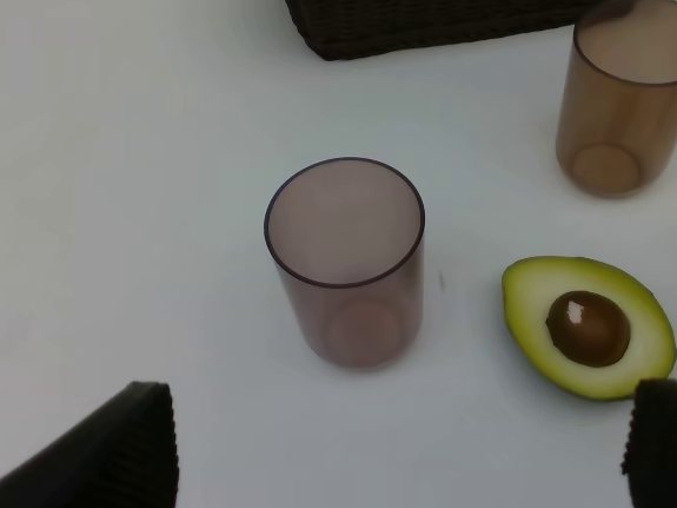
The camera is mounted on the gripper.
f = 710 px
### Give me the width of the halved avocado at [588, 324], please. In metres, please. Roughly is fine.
about 0.08m

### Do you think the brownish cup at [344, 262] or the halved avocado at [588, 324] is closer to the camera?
the halved avocado

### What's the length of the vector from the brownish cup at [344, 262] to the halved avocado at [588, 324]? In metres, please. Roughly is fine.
about 0.13m

